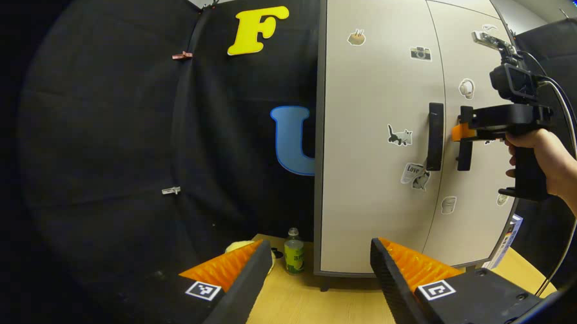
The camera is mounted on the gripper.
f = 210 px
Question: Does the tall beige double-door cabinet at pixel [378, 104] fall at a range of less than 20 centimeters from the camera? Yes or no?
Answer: no

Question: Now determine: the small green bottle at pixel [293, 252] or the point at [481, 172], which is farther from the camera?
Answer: small green bottle at pixel [293, 252]

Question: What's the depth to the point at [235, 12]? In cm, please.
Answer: 73.0

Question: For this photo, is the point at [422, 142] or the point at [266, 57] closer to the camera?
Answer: point at [422, 142]

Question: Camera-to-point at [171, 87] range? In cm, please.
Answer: 77.5

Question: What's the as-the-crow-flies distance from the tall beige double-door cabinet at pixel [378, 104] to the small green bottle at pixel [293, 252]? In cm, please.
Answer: 53.8

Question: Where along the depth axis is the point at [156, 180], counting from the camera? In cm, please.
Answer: 77.5

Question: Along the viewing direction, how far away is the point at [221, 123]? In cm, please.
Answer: 82.2

